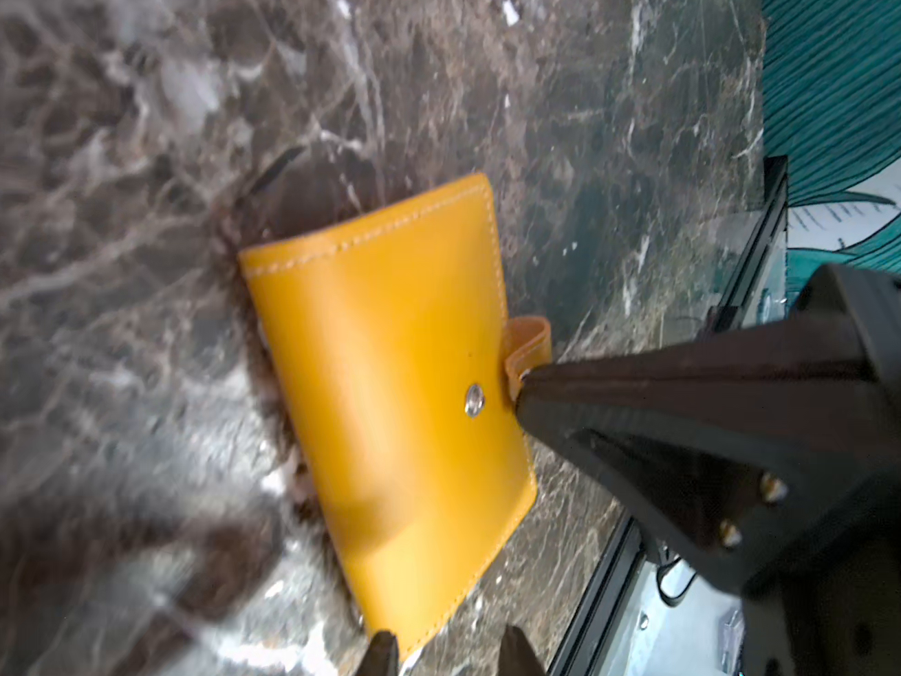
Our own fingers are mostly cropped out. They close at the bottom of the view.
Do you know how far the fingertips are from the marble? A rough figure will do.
3in
